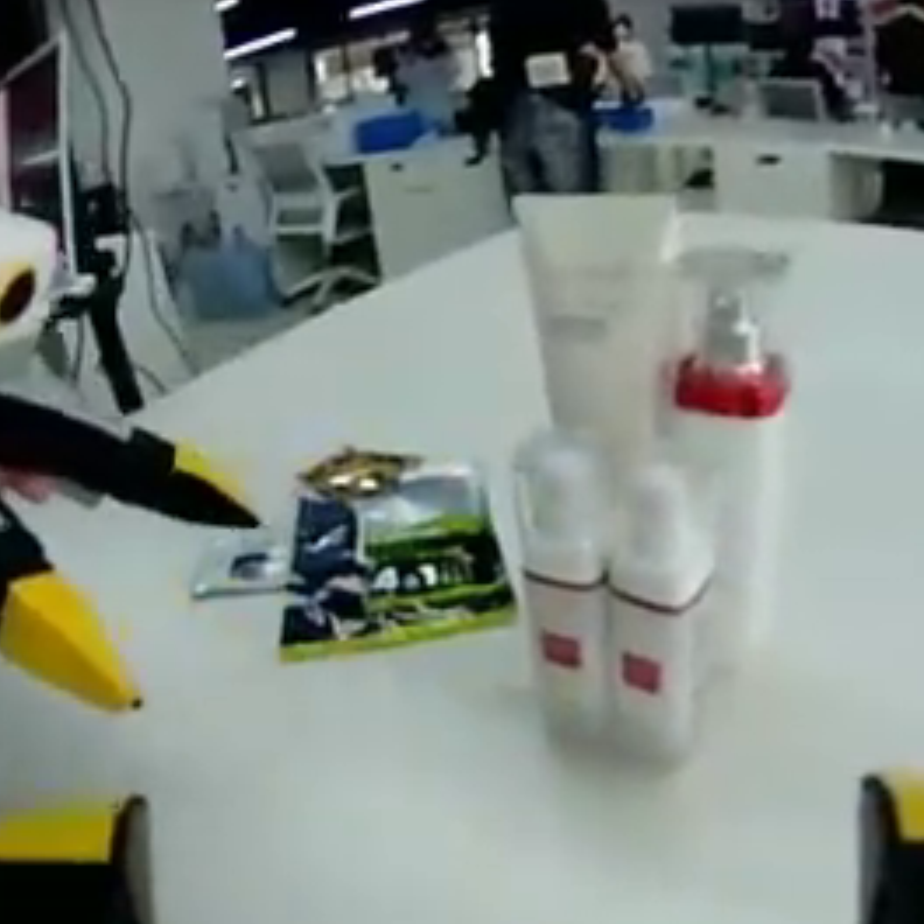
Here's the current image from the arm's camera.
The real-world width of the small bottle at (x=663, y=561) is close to 3cm.
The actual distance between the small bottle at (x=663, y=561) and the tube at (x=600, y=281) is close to 10cm.
